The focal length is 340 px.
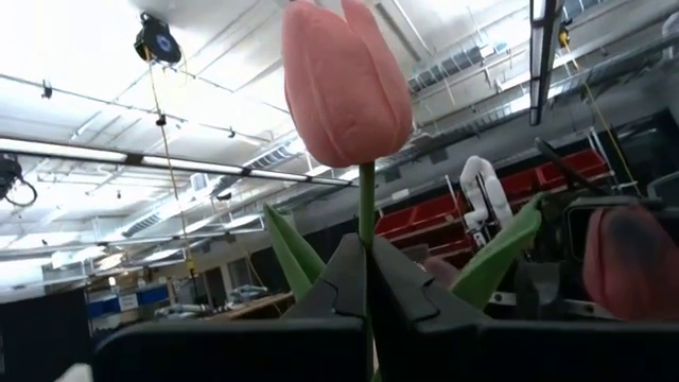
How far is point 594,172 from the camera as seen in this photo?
3.219 m

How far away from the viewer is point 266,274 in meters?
4.645

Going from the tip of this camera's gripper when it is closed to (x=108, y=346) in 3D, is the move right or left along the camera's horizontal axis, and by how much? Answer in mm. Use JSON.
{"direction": "left", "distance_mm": 34}

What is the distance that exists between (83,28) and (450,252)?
11.664 feet

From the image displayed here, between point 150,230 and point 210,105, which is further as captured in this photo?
point 150,230

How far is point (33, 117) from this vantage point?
3000 millimetres

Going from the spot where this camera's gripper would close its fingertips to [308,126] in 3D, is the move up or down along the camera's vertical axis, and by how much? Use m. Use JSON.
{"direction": "up", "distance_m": 0.038}

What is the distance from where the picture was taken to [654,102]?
13.060 feet

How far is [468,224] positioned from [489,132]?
2.830m

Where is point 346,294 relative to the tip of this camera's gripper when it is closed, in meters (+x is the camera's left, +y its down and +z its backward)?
(0.009, 0.001, 0.042)

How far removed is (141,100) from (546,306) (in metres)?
3.741

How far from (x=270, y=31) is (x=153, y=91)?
124.2 cm

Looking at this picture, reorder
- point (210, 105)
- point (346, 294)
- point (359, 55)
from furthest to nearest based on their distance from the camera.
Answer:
point (210, 105), point (359, 55), point (346, 294)

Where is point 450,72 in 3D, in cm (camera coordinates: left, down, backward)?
(-115.1, -128.7, -362.6)

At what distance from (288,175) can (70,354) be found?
2.978 meters

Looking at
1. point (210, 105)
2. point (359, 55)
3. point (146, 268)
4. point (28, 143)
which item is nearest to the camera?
point (359, 55)

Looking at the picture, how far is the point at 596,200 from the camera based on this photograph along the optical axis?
276mm

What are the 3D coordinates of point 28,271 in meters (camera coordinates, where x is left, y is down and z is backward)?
(4.108, 1.009, -4.451)

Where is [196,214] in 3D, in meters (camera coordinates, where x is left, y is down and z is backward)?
(2.205, 0.316, -5.211)

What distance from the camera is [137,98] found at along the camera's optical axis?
3164 millimetres

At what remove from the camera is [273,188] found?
16.597 ft

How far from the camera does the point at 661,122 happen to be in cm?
391.9

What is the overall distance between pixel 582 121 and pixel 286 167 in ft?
12.652

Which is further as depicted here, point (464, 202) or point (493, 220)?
point (464, 202)

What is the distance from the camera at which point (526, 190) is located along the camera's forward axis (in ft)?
11.242

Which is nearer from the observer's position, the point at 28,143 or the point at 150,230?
the point at 28,143

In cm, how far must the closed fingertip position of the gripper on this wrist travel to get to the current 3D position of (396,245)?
368.9
